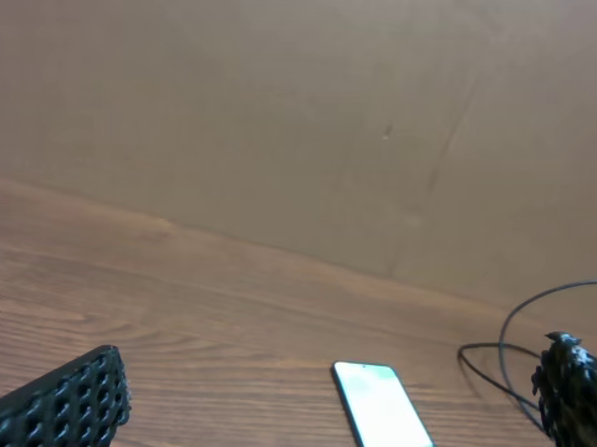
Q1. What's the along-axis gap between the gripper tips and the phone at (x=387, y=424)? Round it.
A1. 18 centimetres.

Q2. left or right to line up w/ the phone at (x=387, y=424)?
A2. Right.

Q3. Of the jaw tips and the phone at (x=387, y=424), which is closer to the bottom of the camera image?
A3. The phone at (x=387, y=424).

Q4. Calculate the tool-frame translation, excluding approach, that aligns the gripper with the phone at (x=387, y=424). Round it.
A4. Right 6 centimetres, then down 26 centimetres.

